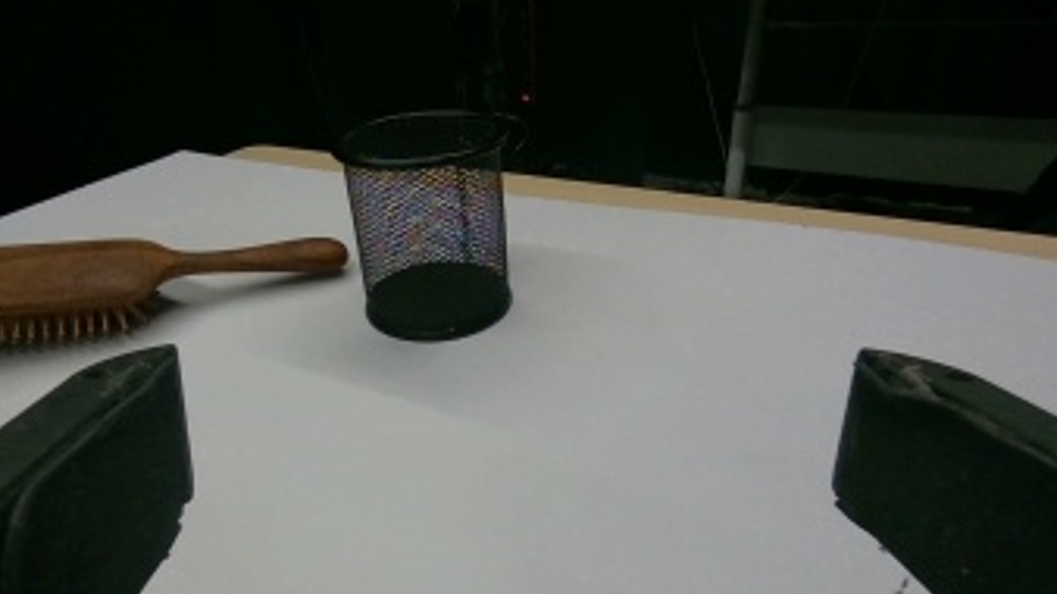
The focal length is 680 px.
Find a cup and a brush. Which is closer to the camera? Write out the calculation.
Cup: at (426, 226), depth ~ 32.4 cm
Brush: at (82, 286), depth ~ 36.7 cm
Comparison: 32.4 < 36.7
Answer: cup
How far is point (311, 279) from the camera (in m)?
0.43
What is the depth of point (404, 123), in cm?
36.8
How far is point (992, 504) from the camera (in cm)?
6.8
